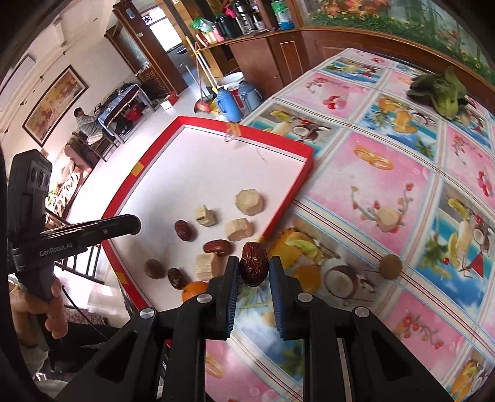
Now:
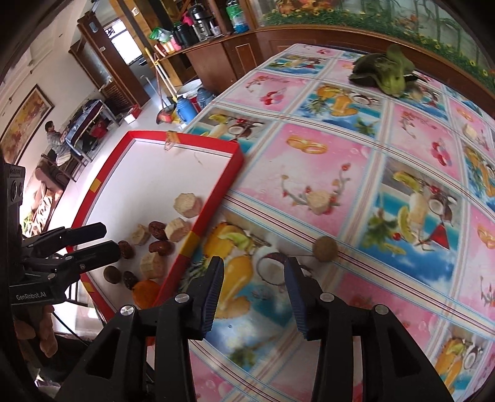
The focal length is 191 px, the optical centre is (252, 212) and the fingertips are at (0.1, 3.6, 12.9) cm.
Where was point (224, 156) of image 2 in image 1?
[293, 158]
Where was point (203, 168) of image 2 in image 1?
[267, 167]
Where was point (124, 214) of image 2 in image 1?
[171, 203]
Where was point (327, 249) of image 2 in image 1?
[393, 267]
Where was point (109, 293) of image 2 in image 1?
[146, 288]
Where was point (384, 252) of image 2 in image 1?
[435, 275]
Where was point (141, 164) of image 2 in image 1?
[192, 152]
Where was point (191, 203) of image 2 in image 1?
[254, 201]
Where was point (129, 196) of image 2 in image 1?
[178, 185]
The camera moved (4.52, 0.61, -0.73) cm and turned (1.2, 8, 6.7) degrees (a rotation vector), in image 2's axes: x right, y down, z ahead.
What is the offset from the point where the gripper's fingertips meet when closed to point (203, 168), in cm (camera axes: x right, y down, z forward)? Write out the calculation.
In image 1: (267, 167)
Lens distortion: too large to triangulate
Depth by eye: about 23.7 cm
Right of the camera: about -6.4 cm
Down from the camera: about -5.7 cm
From the fingertips = (right, down, depth) - fingertips = (-6.4, -5.7, 23.7) - (0.1, 3.6, 12.9) = (-6.5, -9.3, 10.8) cm
Between the fingers? no
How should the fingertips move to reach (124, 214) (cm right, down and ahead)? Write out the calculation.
In image 1: (171, 203)
Lens distortion: too large to triangulate
Depth by eye: about 23.6 cm
Right of the camera: about -19.0 cm
Down from the camera: about 0.2 cm
From the fingertips = (right, down, depth) - fingertips = (-19.0, 0.2, 23.6) - (0.1, 3.6, 12.9) = (-19.1, -3.4, 10.7) cm
Between the fingers? no
